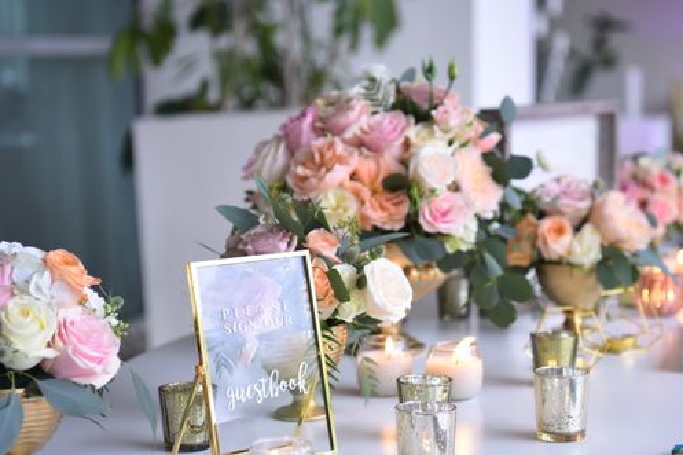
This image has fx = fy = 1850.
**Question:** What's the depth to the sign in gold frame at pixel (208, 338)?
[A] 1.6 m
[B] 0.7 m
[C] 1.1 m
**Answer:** [A] 1.6 m

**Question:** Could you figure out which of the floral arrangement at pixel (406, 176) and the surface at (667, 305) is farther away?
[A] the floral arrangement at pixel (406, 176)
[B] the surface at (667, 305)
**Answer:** [B] the surface at (667, 305)

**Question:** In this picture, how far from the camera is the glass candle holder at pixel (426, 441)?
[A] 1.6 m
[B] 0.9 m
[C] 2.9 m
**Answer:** [A] 1.6 m

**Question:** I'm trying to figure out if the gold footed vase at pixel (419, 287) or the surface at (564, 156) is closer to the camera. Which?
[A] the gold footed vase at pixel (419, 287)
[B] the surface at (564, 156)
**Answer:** [A] the gold footed vase at pixel (419, 287)

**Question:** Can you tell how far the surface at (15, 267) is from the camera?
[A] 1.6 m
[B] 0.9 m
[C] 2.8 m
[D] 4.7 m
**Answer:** [A] 1.6 m

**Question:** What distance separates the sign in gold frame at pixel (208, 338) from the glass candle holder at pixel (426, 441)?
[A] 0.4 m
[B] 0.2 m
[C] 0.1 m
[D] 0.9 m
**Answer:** [B] 0.2 m

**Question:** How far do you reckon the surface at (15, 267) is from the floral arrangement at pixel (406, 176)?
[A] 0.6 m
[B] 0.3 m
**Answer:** [A] 0.6 m

